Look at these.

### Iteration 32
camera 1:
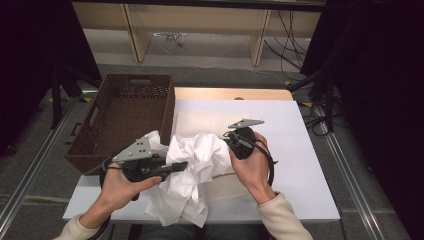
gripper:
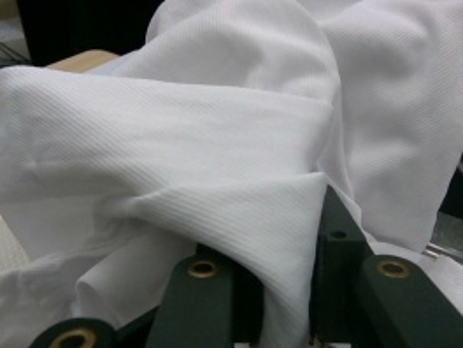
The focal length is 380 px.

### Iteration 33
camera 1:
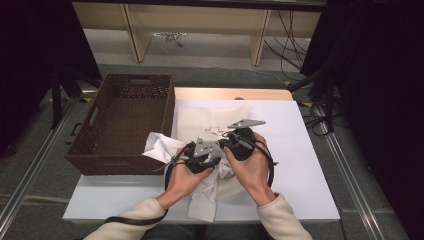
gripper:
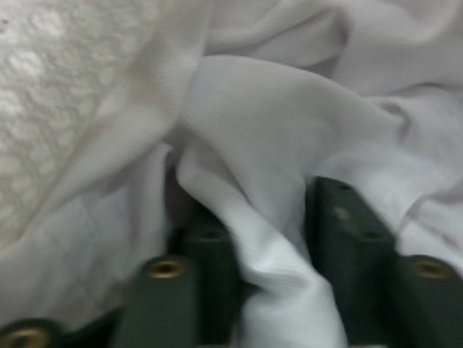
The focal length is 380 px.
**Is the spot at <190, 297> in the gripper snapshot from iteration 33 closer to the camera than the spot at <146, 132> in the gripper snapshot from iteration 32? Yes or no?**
Yes

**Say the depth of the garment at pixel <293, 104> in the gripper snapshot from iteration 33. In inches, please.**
3.7

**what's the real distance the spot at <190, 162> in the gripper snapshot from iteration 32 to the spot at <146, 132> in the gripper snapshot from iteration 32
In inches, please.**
0.5

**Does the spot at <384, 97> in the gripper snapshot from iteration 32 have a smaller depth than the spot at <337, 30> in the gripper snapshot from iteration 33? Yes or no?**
No

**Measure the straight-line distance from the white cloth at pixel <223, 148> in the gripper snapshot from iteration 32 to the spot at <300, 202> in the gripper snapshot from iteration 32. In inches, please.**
0.8

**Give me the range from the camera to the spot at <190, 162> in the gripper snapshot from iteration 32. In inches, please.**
3.3

